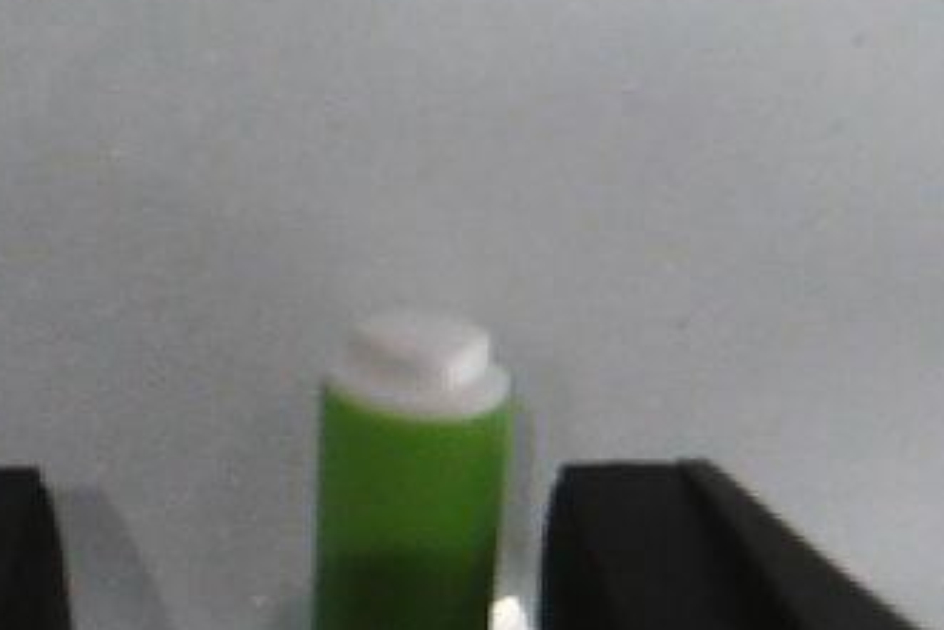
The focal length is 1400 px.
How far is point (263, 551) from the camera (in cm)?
13.0
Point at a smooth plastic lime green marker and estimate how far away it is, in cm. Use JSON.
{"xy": [414, 394], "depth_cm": 11.3}
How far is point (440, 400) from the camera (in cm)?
11.3
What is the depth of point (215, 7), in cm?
12.1
